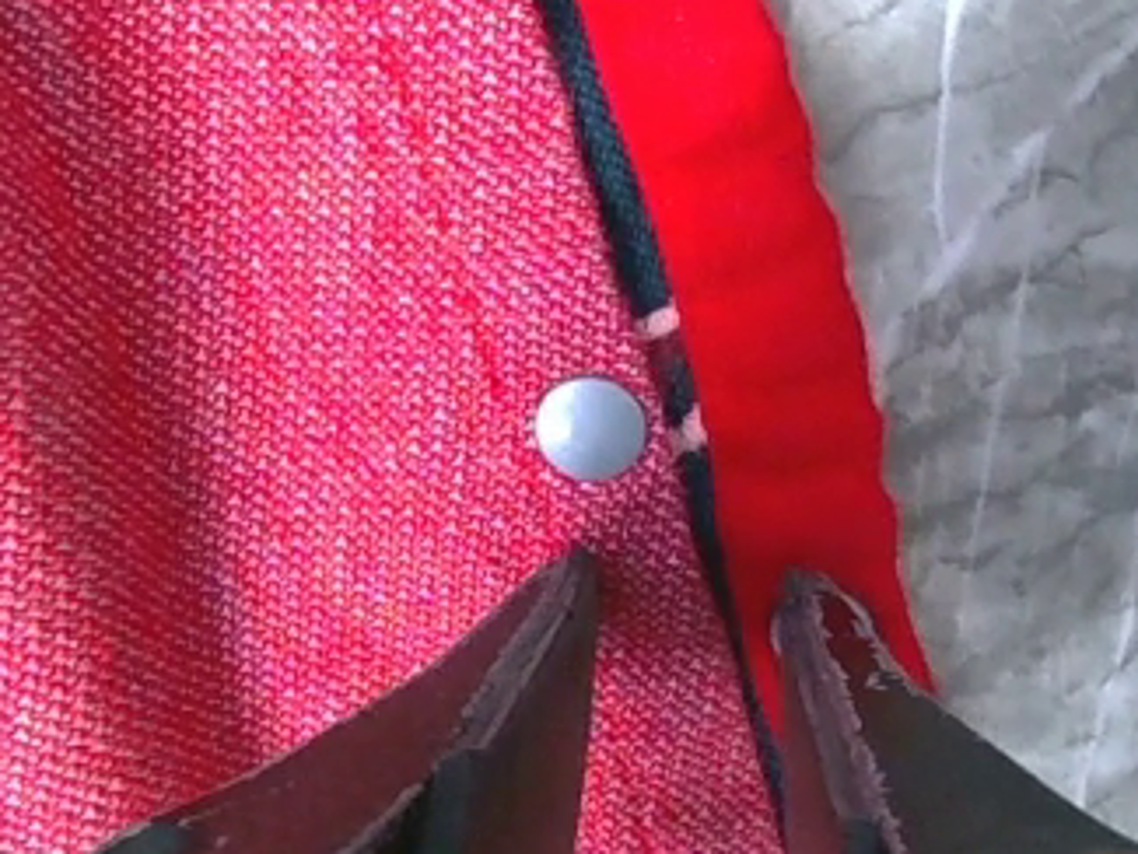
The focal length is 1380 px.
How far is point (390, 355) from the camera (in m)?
0.138
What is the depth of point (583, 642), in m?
0.134
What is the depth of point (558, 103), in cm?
12.9
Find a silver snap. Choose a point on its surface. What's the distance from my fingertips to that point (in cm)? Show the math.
Where the fingertips would meet: pixel (682, 595), depth ≈ 14.9 cm
Silver snap: pixel (586, 425), depth ≈ 14.1 cm
Ahead = object depth − fingertip depth = 14.1 − 14.9 = -0.8 cm
Right of the fingertips ≈ -1.0 cm
Down from the fingertips ≈ -1.8 cm
Straight-line distance = √(ahead² + right² + down²) = √((-0.8)² + (-1.0)² + (-1.8)²) = 2.2 cm
